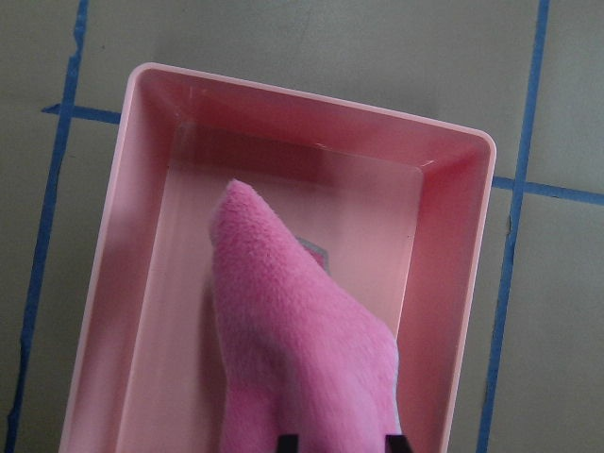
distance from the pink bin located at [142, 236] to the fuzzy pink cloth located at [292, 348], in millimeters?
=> approx. 195 mm
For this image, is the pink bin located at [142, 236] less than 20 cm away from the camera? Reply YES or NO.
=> NO
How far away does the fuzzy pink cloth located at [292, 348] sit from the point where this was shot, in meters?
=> approx. 0.195 m
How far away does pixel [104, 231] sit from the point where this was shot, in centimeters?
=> approx. 27.2 cm
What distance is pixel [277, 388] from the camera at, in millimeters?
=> approx. 200 mm
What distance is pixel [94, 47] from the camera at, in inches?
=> approx. 14.5 in
